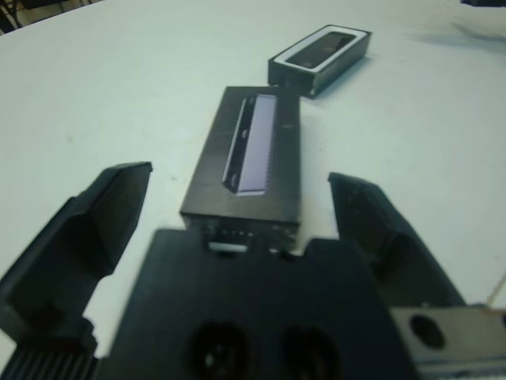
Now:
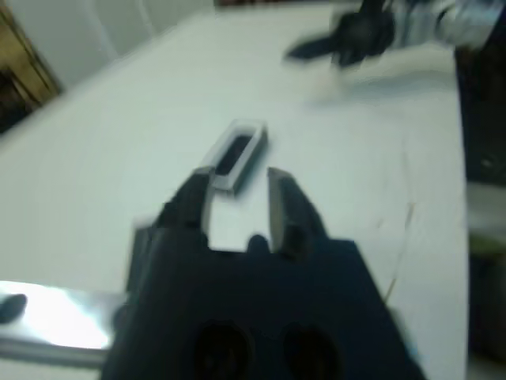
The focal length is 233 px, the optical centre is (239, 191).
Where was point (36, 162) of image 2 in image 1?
[84, 35]
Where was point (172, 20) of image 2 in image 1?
out of view
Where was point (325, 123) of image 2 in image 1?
[443, 54]
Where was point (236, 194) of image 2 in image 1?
[317, 94]
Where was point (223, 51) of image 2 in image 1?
out of view
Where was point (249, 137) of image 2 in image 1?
[347, 38]
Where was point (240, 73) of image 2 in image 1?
out of view
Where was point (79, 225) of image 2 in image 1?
[116, 93]
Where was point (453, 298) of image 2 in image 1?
out of view
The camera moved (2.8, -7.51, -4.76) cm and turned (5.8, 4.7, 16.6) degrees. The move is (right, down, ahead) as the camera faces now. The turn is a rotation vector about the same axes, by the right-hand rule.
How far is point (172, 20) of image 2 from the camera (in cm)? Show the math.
Match in image 1: out of view, so can't triangulate
Estimated depth ≈ 234.0 cm
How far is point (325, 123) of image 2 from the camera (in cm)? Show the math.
Match in image 1: (443, 54)
Lens distortion: too large to triangulate
Estimated depth ≈ 30.4 cm
